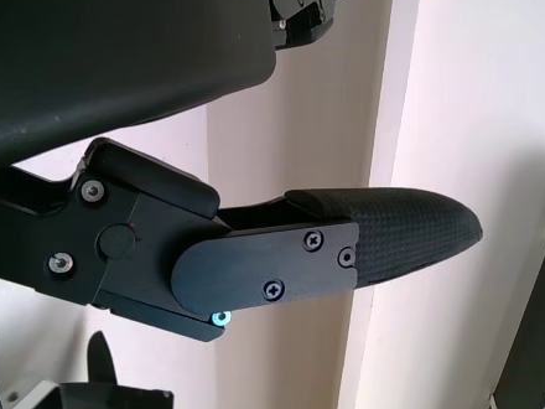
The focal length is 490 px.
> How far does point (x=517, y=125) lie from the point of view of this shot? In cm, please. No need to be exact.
75 centimeters
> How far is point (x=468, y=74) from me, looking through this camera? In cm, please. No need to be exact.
70 centimeters
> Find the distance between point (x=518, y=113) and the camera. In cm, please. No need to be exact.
74 centimeters
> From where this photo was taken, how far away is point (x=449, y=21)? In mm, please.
661 millimeters
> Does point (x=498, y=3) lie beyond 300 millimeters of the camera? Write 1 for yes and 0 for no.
1
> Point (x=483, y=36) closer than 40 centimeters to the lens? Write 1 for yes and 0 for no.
0
